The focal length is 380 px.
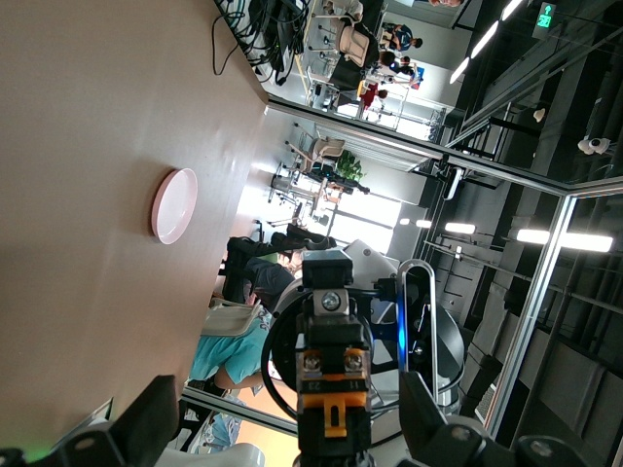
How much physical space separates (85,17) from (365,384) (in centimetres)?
54.7

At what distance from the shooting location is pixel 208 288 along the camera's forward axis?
140.3 centimetres

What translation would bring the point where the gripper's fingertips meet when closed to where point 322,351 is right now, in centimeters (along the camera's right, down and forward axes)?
(1.5, 1.0, 7.4)

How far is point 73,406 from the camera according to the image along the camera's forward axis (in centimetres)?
72.7

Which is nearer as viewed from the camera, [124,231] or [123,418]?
[123,418]

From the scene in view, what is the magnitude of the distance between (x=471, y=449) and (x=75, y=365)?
78.6 cm

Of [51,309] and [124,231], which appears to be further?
[124,231]

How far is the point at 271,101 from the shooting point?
51.12 inches

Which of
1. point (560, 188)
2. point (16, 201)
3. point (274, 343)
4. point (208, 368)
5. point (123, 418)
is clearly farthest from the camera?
point (208, 368)

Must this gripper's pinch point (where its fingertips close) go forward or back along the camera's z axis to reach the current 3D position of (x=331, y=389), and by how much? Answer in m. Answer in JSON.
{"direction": "forward", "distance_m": 0.065}

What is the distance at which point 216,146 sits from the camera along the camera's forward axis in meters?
1.044

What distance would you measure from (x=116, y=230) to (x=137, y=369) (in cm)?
47.5

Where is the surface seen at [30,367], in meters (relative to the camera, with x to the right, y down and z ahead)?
(-0.435, 0.199, 0.573)

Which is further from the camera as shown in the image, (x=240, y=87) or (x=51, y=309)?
(x=240, y=87)

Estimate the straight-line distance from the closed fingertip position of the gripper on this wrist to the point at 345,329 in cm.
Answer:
8.4

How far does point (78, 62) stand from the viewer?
48.5 cm

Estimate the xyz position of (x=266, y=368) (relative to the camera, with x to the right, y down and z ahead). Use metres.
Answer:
(-0.041, 0.111, 0.319)

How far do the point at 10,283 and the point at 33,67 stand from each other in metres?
0.271

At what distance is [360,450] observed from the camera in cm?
22.3

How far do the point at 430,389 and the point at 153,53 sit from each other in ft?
2.157

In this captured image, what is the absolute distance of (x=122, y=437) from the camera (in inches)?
4.45

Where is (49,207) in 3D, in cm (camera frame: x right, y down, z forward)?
(-36.3, -4.1, 51.1)

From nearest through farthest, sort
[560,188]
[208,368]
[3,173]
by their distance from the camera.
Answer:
[3,173] → [560,188] → [208,368]

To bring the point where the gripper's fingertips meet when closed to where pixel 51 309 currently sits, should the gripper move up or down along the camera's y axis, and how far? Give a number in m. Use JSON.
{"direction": "down", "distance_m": 0.049}

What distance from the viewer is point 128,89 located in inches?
23.58

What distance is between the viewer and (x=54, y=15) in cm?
43.2

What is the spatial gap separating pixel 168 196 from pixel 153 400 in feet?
2.496
